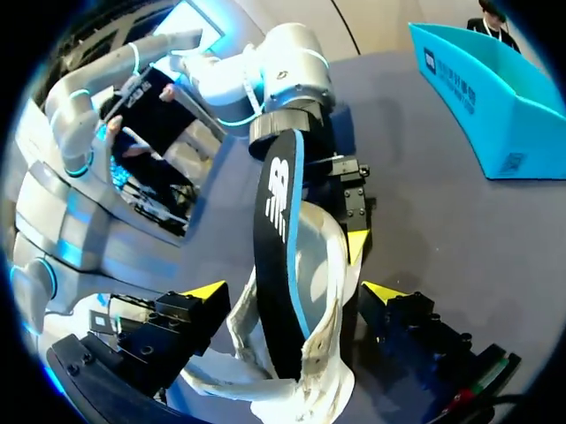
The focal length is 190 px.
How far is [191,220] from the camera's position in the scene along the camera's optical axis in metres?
0.453

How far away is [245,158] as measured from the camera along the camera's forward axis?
43.5 cm

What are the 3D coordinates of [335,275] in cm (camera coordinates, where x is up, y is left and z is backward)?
(-4.4, -3.1, -13.6)

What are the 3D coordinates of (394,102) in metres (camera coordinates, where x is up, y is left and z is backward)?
(0.233, -0.201, -0.283)

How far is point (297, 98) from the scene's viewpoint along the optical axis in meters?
0.187

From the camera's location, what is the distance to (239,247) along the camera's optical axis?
0.316 m

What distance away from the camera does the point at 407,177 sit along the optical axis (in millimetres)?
219

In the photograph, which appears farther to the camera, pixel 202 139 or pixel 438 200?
pixel 202 139

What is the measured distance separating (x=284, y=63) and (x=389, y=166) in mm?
206

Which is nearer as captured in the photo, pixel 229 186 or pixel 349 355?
pixel 349 355

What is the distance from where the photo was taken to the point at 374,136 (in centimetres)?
27.3

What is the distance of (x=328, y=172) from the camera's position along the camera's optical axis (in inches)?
7.37

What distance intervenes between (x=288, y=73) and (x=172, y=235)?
844mm

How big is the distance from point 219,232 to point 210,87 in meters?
0.276

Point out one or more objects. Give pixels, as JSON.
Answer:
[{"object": "insole", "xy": [275, 256]}]

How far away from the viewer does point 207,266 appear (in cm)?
34.2

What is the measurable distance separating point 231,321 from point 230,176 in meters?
0.379

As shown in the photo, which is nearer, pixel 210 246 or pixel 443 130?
pixel 443 130
